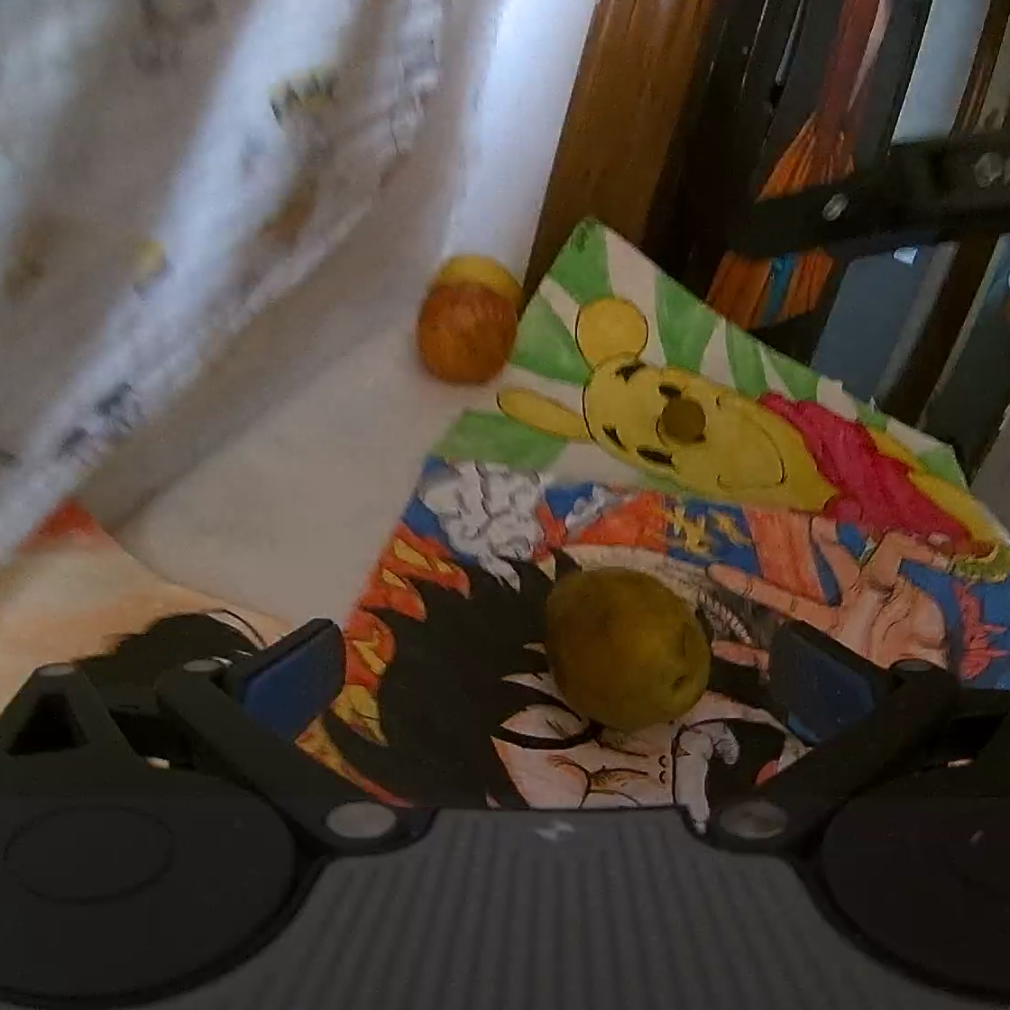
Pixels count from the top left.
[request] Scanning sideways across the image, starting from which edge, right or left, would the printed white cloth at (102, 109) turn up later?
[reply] right
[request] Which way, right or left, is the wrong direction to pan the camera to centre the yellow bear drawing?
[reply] left
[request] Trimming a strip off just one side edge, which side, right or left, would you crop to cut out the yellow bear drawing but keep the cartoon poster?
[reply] left
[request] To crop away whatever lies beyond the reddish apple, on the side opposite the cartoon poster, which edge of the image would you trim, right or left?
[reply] left
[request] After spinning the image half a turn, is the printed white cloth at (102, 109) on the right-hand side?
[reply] yes
